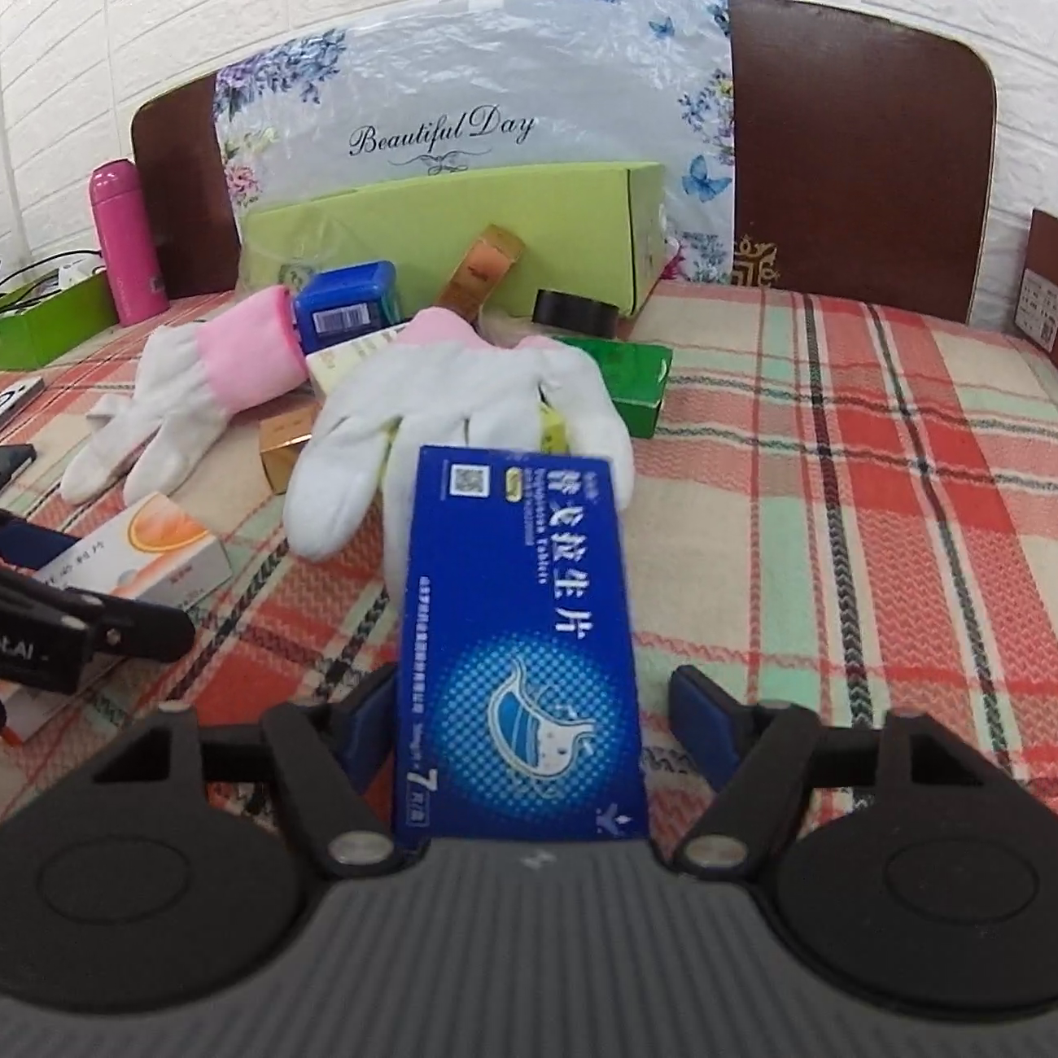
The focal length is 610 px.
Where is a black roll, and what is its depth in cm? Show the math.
Pixel: (577, 314)
Endpoints: (534, 305), (618, 323)
Size in pixels = √((618 - 534)² + (323 - 305)²) = 86 px
Actual size ≈ 4.6 cm
Distance = focal length × actual size / size in pixels = 610 × 4.6 / 86 = 32.6 cm
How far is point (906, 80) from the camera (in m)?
0.290
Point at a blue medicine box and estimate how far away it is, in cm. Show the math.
Pixel: (520, 644)
Endpoints: (400, 645), (631, 645)
Size in pixels = 631 - 400 = 231 px
Actual size ≈ 4.9 cm
Distance = focal length × actual size / size in pixels = 610 × 4.9 / 231 = 12.9 cm
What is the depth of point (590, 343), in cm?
30.7
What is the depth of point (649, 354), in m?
0.294
